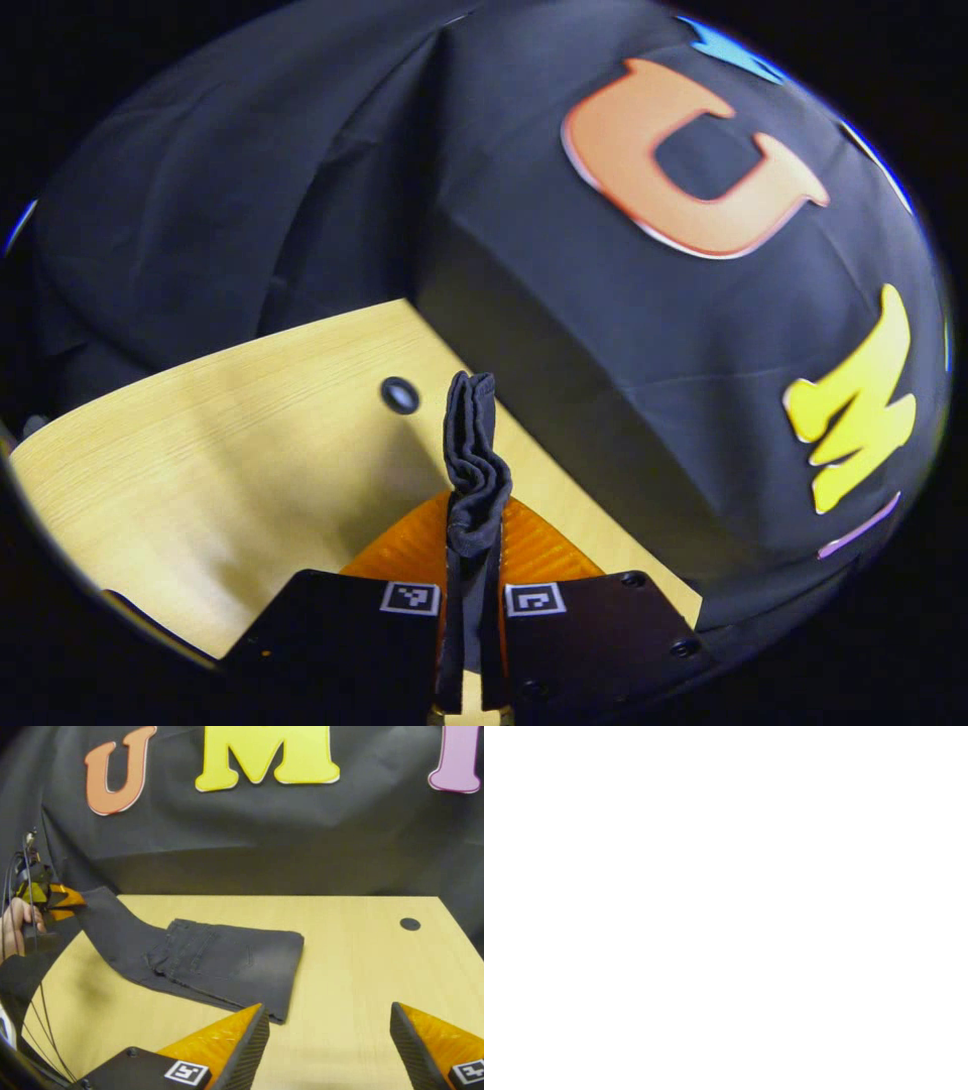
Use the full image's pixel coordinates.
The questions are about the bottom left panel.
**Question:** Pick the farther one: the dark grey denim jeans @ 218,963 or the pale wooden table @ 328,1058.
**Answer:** The dark grey denim jeans

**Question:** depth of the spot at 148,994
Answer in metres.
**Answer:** 0.487 metres

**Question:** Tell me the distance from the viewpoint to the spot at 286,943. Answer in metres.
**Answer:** 0.516 metres

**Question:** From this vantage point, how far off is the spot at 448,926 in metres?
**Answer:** 0.478 metres

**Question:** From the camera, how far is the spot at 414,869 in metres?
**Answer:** 0.571 metres

